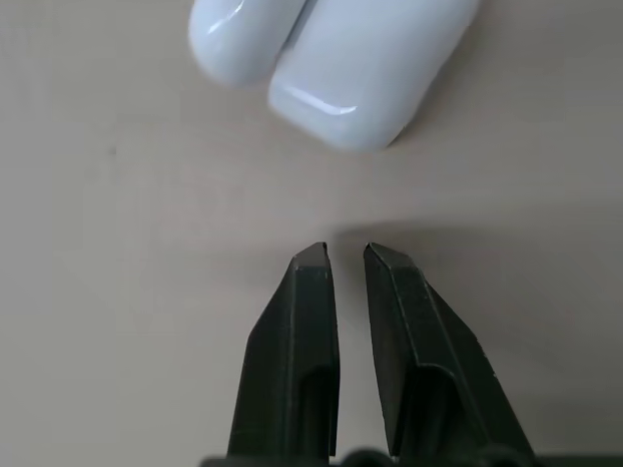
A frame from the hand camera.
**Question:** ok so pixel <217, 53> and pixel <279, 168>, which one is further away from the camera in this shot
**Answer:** Pixel <279, 168>.

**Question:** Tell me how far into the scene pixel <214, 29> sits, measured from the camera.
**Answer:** 7.5 centimeters.

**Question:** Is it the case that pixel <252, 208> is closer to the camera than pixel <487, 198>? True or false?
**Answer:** False.

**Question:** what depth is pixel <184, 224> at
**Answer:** 12.5 centimeters.

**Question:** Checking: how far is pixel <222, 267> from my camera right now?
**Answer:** 12.1 centimeters.

